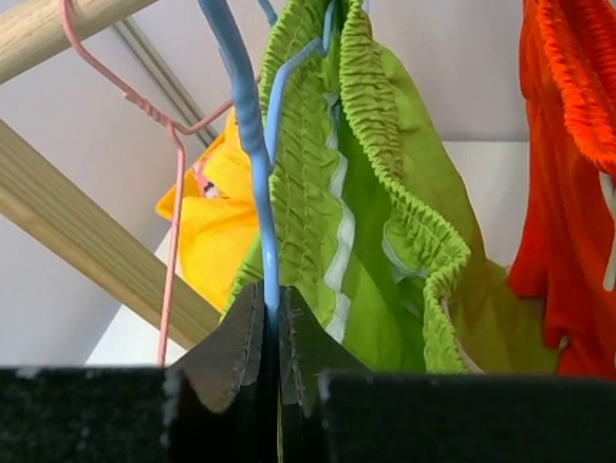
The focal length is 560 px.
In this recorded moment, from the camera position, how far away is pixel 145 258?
407mm

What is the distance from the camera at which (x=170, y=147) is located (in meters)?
1.107

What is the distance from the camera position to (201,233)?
0.857m

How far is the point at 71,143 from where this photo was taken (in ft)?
3.019

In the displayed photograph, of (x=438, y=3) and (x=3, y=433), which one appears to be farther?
(x=438, y=3)

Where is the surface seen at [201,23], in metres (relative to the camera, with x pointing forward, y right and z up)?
(0.895, -0.179, 0.341)

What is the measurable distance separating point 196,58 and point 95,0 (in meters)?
0.789

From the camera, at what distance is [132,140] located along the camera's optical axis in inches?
40.56

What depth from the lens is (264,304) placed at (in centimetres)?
12.1

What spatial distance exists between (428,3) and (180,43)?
1.532 ft

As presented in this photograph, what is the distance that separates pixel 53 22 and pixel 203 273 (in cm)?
62.9

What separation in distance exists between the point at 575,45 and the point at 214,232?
615 millimetres

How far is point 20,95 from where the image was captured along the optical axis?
0.837 metres

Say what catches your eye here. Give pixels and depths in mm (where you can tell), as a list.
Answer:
- thin pink hanger (175, 220)
- orange shorts (615, 210): 274 mm
- blue hanger (229, 52)

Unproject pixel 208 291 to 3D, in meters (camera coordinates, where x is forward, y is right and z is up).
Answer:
(0.825, -0.153, -0.093)

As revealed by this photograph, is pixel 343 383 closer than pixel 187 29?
Yes

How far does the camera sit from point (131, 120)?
1022mm

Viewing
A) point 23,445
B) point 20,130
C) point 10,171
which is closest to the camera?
point 23,445
